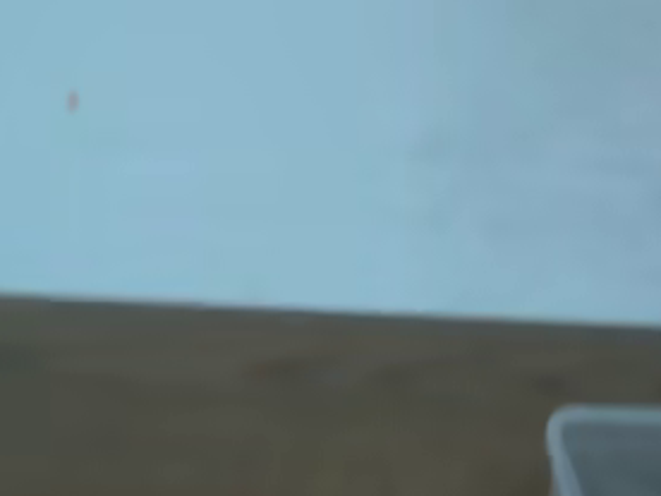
Along the camera's depth axis, how much farther is the surface at (590,295) than the surface at (75,430)? I need it in centimetres.
=> 14.1 cm
Along the camera's depth axis, how much farther is the surface at (592,394) than the surface at (513,487)? I need it in centimetres.
=> 9.5 cm
Quick one: depth of the surface at (597,87)? I need it in centimetres.
=> 56.8 cm
How far is the surface at (597,87) from the surface at (513,487)? I need it in centimetres.
=> 29.7 cm
does the surface at (80,135) sit further than 30 cm away from the lens
=> yep
